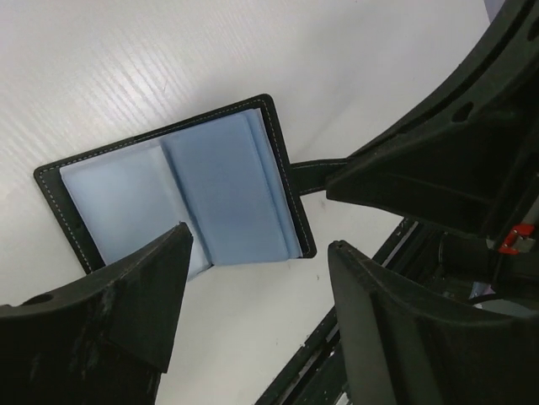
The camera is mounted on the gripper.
Ignoring sideways offset, the card holder at <210, 172> is ahead of the fingertips along the gripper's axis by 6.4 cm.
Seen from the wrist camera, the card holder at <210, 172> is offset from the fingertips by 3.1 cm to the left.
